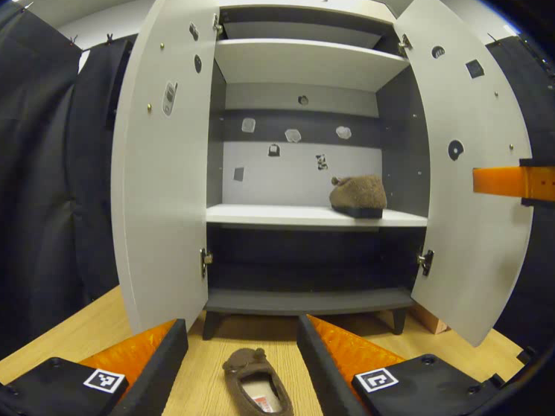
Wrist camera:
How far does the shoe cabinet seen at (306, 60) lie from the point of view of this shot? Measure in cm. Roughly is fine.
52 cm
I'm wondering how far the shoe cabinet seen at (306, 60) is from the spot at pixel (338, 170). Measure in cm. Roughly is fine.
38 cm
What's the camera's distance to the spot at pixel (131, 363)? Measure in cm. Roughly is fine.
7 cm
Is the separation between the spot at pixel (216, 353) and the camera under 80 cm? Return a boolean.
True
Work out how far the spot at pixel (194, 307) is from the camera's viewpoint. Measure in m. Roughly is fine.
0.39 m
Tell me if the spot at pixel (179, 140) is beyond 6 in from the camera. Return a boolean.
True
